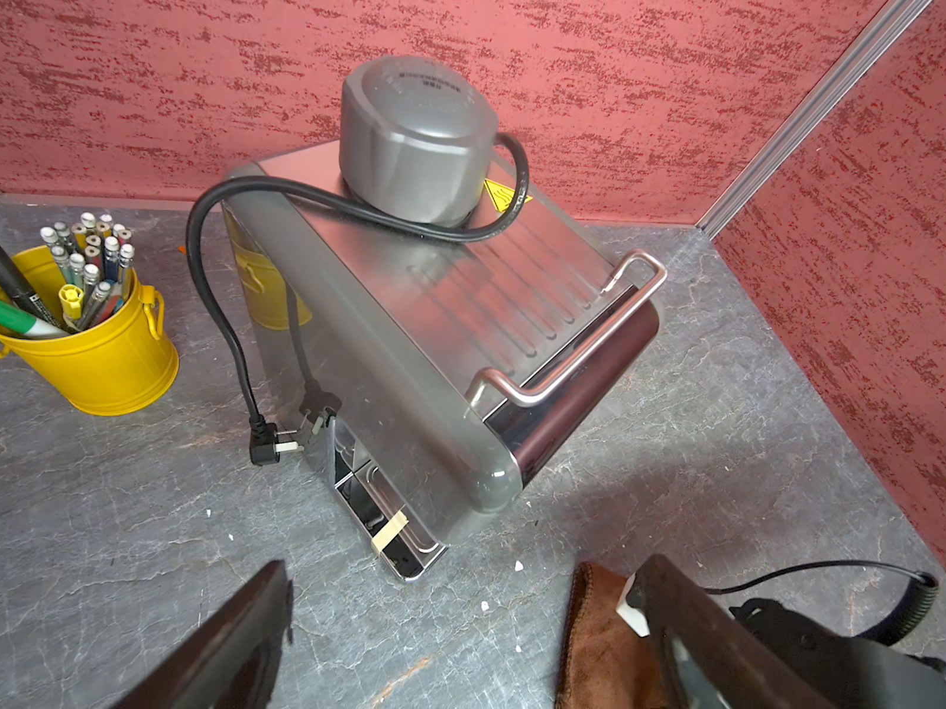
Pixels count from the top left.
How much left-right adjustment before the fingers are lined up with the grey domed cap at [412, 140]?
A) right by 22 millimeters B) left by 22 millimeters
B) left by 22 millimeters
would 50 millimeters of forward travel leave the gripper short of the grey domed cap at [412, 140]
A) Yes B) No
A) Yes
In the gripper frame, how far must I translate up or down so I'm aligned with the grey domed cap at [412, 140]?
A) up by 87 millimeters B) down by 87 millimeters
A) up by 87 millimeters
